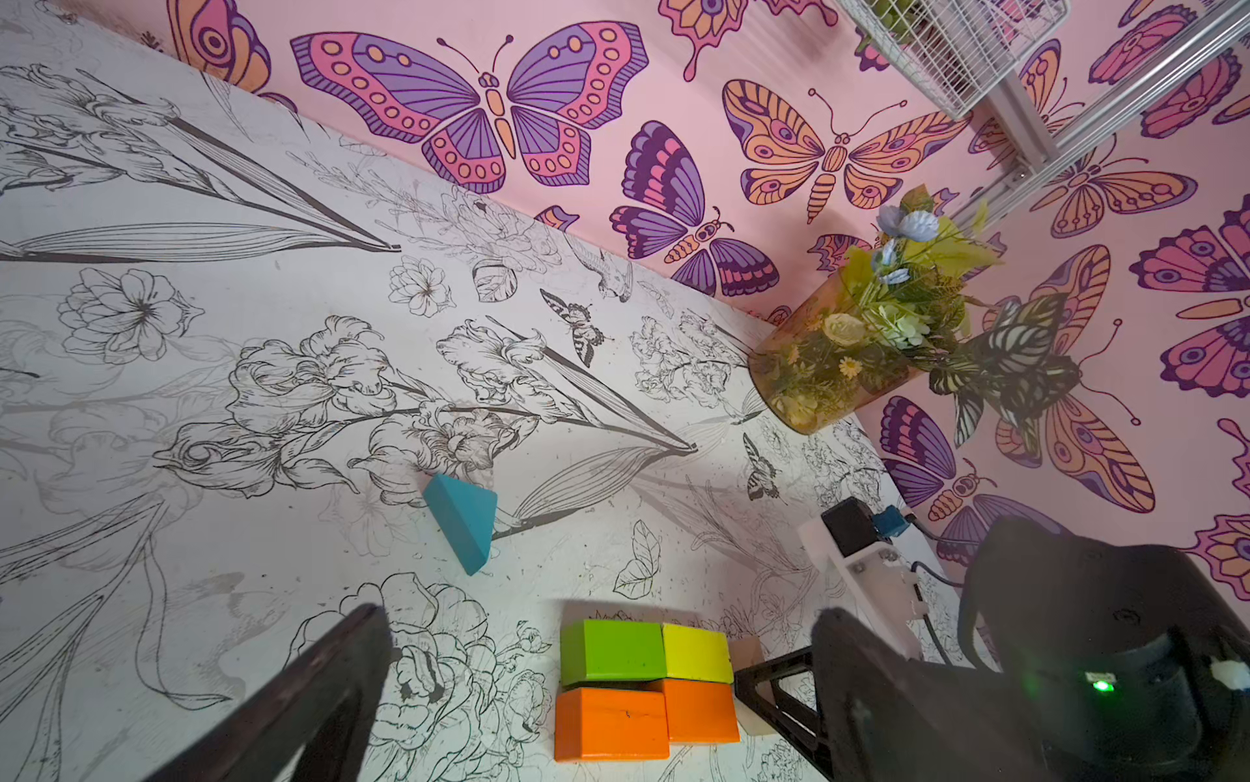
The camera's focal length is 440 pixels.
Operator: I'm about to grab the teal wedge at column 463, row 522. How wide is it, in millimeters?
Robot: 39 mm wide.
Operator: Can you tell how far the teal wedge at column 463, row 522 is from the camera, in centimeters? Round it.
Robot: About 26 cm.
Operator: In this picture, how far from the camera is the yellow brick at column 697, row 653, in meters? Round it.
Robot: Roughly 0.30 m from the viewpoint.
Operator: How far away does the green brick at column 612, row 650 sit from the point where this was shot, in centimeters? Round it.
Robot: About 27 cm from the camera.
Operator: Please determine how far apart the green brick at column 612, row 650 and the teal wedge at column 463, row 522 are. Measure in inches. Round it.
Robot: I get 5 in.
